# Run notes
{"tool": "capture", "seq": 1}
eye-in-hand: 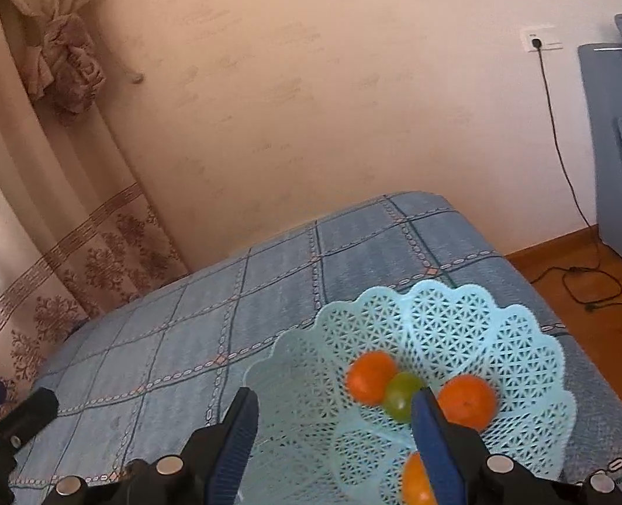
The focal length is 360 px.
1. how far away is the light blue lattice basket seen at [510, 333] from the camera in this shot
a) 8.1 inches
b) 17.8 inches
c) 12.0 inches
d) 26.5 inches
a) 8.1 inches
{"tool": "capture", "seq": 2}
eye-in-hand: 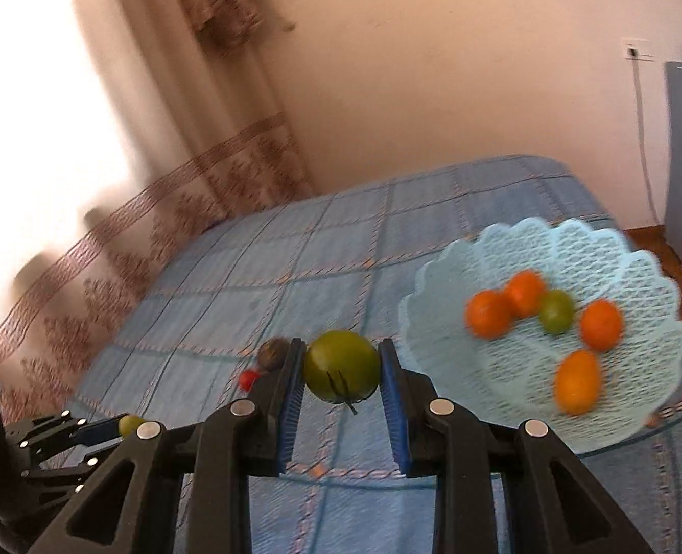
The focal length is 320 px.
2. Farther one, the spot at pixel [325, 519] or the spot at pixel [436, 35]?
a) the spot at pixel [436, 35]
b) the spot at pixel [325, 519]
a) the spot at pixel [436, 35]
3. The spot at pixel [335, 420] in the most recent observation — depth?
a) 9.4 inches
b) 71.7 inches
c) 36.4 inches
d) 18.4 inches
a) 9.4 inches
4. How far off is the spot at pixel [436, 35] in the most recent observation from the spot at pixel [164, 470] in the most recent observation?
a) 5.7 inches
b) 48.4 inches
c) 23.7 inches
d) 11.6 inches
b) 48.4 inches
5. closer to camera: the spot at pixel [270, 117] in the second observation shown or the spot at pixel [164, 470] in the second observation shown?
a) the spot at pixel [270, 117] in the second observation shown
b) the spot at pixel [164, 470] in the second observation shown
b) the spot at pixel [164, 470] in the second observation shown
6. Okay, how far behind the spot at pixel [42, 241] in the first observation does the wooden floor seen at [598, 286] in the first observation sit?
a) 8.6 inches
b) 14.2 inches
b) 14.2 inches
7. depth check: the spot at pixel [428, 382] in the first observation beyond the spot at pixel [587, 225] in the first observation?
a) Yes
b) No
b) No
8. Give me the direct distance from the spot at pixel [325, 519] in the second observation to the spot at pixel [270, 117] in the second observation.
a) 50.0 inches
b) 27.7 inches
a) 50.0 inches
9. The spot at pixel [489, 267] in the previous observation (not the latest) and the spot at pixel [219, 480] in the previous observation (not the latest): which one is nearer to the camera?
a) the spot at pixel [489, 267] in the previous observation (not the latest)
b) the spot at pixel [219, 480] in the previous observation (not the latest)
b) the spot at pixel [219, 480] in the previous observation (not the latest)
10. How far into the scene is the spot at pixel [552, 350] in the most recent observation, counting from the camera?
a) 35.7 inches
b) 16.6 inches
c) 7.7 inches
c) 7.7 inches
